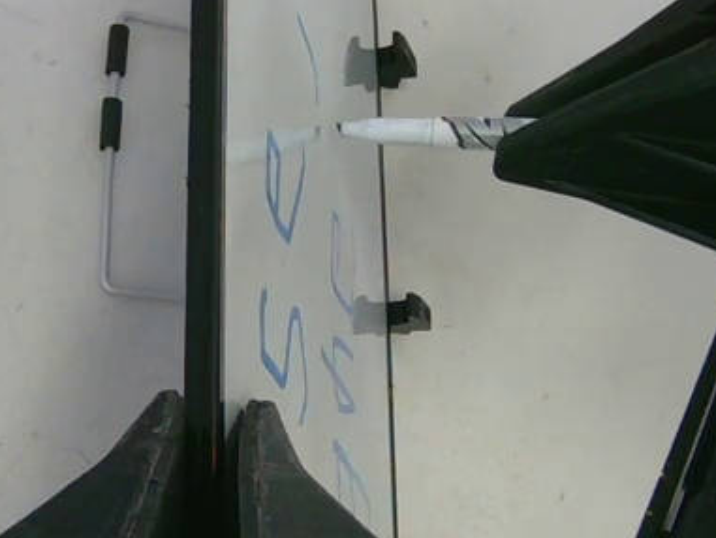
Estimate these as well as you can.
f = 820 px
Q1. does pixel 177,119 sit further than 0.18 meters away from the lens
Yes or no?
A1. Yes

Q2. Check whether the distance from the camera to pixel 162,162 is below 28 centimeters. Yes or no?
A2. No

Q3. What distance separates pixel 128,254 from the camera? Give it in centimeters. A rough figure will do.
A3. 39 centimeters

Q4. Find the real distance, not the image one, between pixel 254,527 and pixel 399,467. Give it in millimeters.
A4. 357 millimeters

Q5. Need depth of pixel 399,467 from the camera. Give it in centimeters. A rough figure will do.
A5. 43 centimeters

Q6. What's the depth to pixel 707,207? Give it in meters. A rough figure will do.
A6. 0.24 meters

